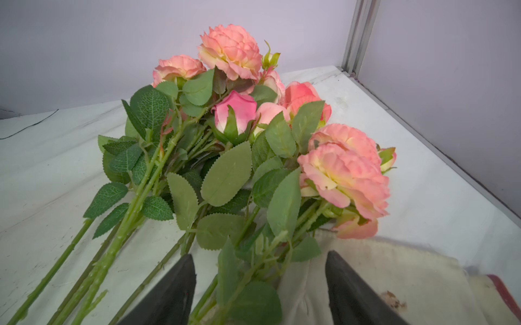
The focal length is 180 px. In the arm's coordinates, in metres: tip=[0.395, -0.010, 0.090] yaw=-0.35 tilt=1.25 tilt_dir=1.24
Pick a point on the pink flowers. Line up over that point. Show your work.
Pink flowers: pixel (343, 175)
Spot straight below the gripper: (262, 282)
Error right in the image ≈ 0.062 m
Error up in the image ≈ 0.055 m
Image right, in the arm's axes = (cos(yaw), sin(yaw)) = (cos(-0.35), sin(-0.35)) = (0.939, -0.343)
Image up, in the arm's axes = (-sin(yaw), cos(yaw)) = (0.343, 0.939)
Move = error right × image right + error up × image up = 0.062 × (0.939, -0.343) + 0.055 × (0.343, 0.939) = (0.077, 0.030) m
Target = tip + move = (0.395, -0.010) + (0.077, 0.030) = (0.472, 0.020) m
Distance to move = √(0.077² + 0.030²) = 0.083 m
Lined up already (within 0.02 m)? 0.083 ≥ 0.02, so no
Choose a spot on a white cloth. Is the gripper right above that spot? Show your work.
White cloth: pixel (366, 270)
Spot straight below the gripper: (262, 282)
Error right in the image ≈ 0.082 m
Error up in the image ≈ 0.014 m
Image right, in the arm's axes = (cos(yaw), sin(yaw)) = (cos(-0.35), sin(-0.35)) = (0.939, -0.343)
Image up, in the arm's axes = (-sin(yaw), cos(yaw)) = (0.343, 0.939)
Move = error right × image right + error up × image up = 0.082 × (0.939, -0.343) + 0.014 × (0.343, 0.939) = (0.082, -0.015) m
Target = tip + move = (0.395, -0.010) + (0.082, -0.015) = (0.477, -0.025) m
Distance to move = √(0.082² + (-0.015)²) = 0.083 m
Lined up (within 0.02 m)? 0.083 ≥ 0.02, so no
